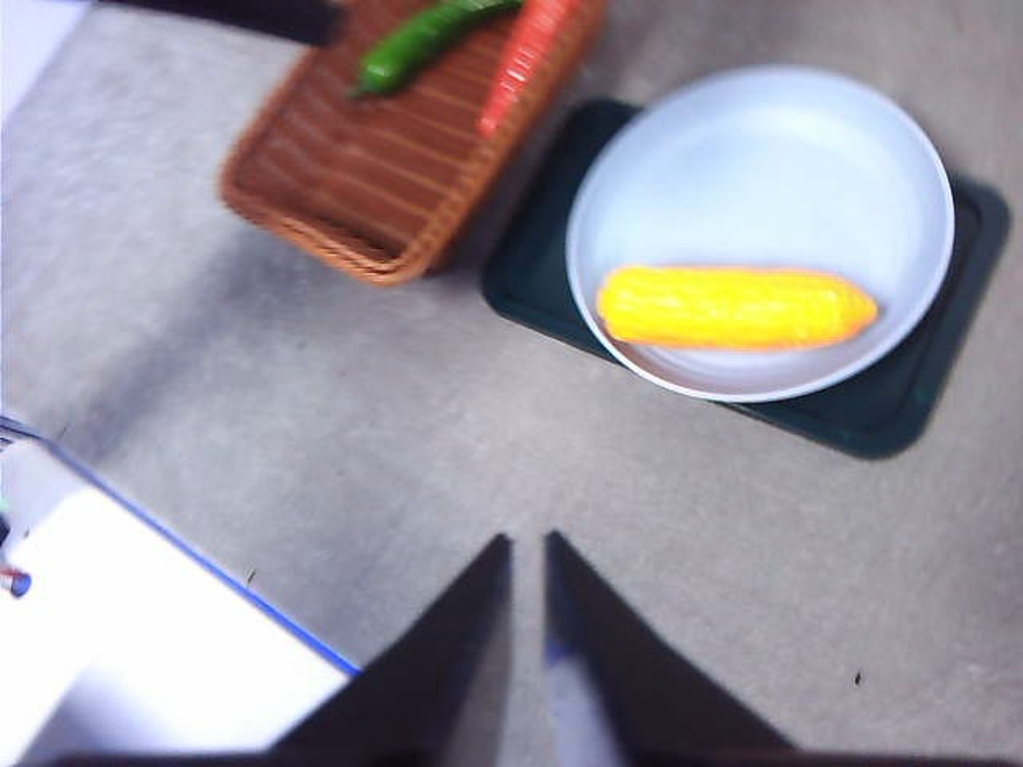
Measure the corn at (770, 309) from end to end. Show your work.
Physical size ≈ 13.9 cm
Endpoints: (598, 309), (878, 309)
Size in pixels = 878 - 598 = 280 px
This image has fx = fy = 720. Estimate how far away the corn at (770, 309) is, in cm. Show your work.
Distance = focal length * physical size / size in pixels = 720 * 13.9 / 280 = 35.7 cm
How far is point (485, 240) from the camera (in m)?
0.483
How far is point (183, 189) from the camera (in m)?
0.603
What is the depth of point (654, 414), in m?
0.406
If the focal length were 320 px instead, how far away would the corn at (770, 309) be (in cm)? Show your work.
Distance = focal length * physical size / size in pixels = 320 * 13.9 / 280 = 15.9 cm
